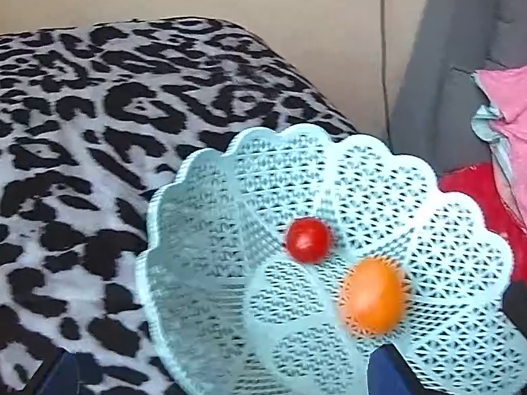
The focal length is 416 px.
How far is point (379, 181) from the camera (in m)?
0.268
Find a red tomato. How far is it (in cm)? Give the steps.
Location: (309, 241)
Edge pixels: (287, 229), (330, 251)
Apparent size = sqrt((330 - 287)^2 + (251 - 229)^2) = 48 px
Actual size: about 3.0 cm
Distance from the camera = focal length * actual size / apparent size = 416 * 3.0 / 48 = 26.0 cm
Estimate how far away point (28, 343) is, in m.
0.197
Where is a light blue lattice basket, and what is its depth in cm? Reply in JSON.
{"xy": [227, 224], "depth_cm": 24.7}
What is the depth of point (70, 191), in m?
0.268
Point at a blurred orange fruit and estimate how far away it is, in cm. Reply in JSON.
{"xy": [373, 305], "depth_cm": 21.6}
